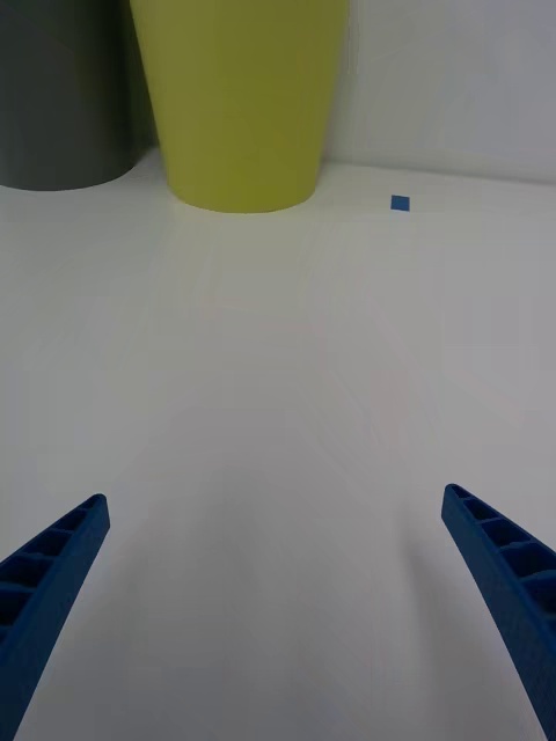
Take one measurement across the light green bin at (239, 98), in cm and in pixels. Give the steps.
True span ~ 16.3 cm
Edge pixels: (152, 106), (330, 106)
Apparent span = 330 - 152 = 178 px
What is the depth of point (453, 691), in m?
0.157
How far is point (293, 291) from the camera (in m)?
0.340
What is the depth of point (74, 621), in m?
0.168
